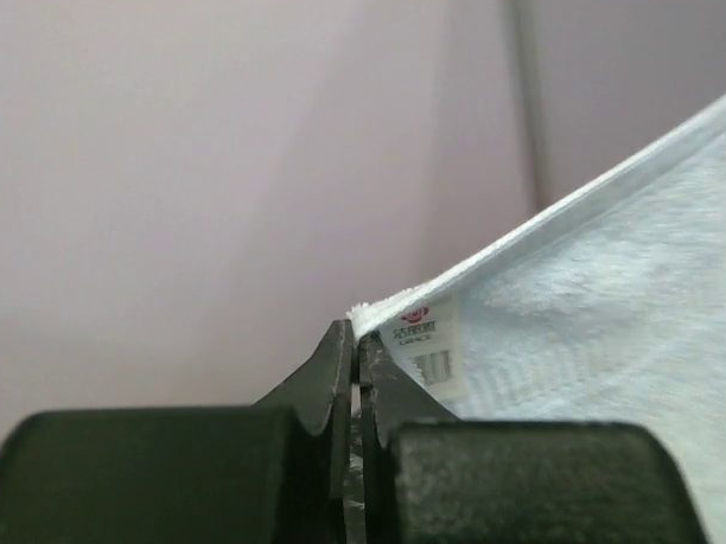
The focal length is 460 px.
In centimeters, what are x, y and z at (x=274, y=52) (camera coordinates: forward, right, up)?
(66.0, -12.7, 31.4)

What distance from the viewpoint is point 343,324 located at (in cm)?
13.5

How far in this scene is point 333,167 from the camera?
765 mm

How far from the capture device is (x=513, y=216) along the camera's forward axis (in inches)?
41.03

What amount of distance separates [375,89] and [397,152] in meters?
0.115

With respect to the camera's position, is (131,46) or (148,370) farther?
(148,370)

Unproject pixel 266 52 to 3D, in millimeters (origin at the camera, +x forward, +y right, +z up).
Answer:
(654, -137, 312)

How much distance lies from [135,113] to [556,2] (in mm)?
721

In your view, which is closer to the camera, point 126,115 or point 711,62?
point 126,115

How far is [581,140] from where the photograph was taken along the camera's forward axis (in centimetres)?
90.4

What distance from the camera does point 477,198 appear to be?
0.962 m

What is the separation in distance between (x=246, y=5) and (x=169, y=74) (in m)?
0.142

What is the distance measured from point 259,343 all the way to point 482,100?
2.021ft

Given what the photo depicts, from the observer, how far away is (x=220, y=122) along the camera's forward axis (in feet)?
2.134

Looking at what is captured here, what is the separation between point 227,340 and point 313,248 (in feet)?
0.690

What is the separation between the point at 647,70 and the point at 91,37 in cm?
81.1

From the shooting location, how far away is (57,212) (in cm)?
58.1

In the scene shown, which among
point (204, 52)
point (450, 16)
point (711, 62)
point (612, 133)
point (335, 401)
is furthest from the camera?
point (612, 133)

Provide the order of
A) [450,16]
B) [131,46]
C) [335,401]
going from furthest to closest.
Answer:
[450,16], [131,46], [335,401]

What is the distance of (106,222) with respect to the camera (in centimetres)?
61.4

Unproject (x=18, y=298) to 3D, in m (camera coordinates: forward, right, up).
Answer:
(0.588, -0.442, -0.033)

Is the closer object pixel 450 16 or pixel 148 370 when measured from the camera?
pixel 148 370

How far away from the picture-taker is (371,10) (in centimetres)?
71.5
